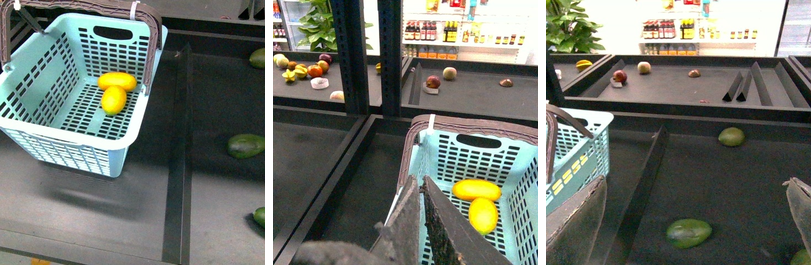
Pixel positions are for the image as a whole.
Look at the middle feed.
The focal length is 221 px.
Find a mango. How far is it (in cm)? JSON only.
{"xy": [476, 189], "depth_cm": 53.9}
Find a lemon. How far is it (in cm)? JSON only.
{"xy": [483, 214], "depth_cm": 47.5}
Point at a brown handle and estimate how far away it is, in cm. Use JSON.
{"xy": [485, 128], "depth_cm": 33.5}
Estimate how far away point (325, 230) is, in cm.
51.5
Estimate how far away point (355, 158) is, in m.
0.674
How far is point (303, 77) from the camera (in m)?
1.380
